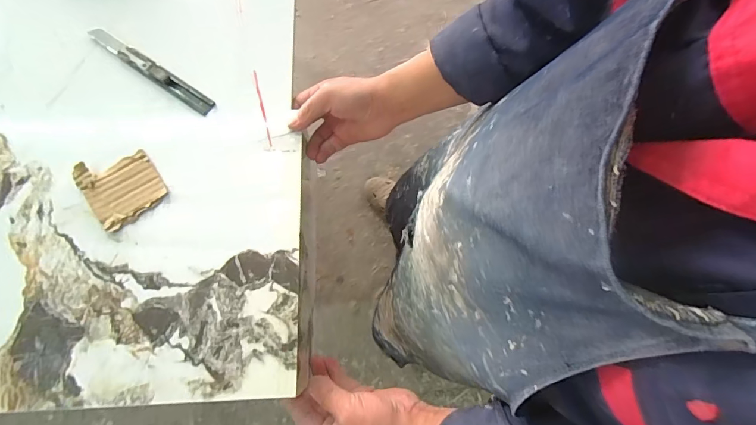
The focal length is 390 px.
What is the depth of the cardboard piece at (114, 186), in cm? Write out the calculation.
Edges: (81, 161), (121, 228)
Physical size parallel to the image plane ≈ 8.5 cm
Apparent size = √((121 - 81)² + (228 - 161)²) = 78 px
Distance = focal length × physical size / apparent size = 390 × 8.5 / 78 = 42.5 cm
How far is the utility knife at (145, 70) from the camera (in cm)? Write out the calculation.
Edges: (91, 29), (210, 111)
Physical size parallel to the image plane ≈ 17.4 cm
Apparent size = √((210 - 91)² + (111 - 29)²) = 145 px
Distance = focal length × physical size / apparent size = 390 × 17.4 / 145 = 46.8 cm
